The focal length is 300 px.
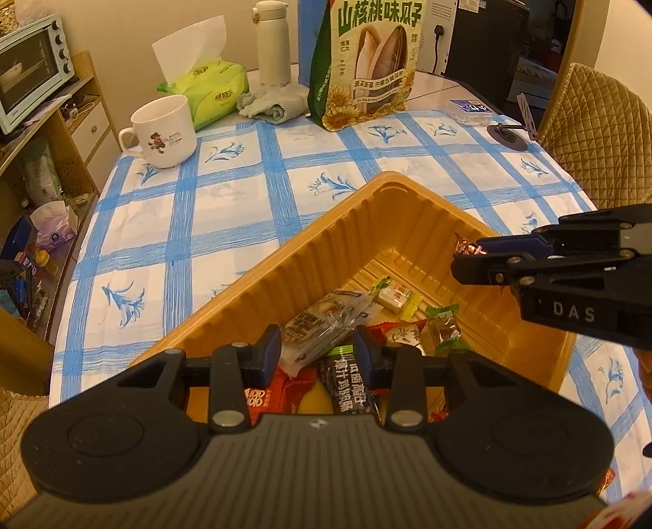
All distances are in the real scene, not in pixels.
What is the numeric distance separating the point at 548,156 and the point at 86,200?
127.8 cm

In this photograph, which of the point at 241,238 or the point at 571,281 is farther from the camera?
the point at 241,238

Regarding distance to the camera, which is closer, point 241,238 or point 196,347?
point 196,347

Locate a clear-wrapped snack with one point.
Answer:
[326, 321]

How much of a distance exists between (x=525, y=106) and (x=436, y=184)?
0.288 meters

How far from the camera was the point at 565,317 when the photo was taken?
0.297 feet

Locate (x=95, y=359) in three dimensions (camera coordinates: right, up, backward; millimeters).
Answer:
(-203, -93, -211)

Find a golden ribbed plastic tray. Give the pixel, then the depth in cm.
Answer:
(309, 252), 21.5 cm

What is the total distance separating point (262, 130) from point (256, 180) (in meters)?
0.122

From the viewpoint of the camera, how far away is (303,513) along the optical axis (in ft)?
0.116

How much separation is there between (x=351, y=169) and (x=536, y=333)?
27.9cm

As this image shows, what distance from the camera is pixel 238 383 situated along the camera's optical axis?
7.4 cm

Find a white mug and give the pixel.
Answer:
[162, 130]

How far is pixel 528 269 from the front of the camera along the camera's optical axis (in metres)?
0.117

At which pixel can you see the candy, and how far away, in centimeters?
(465, 246), 17.6 centimeters

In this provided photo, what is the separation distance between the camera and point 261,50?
1.620ft

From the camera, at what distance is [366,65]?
14.32 inches

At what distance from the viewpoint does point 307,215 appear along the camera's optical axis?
0.317m

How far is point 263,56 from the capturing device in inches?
19.79

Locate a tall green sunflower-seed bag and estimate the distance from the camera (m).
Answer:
(362, 61), 0.353 m

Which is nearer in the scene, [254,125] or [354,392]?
[354,392]

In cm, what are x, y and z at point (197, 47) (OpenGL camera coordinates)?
(-19.4, 33.8, -37.4)
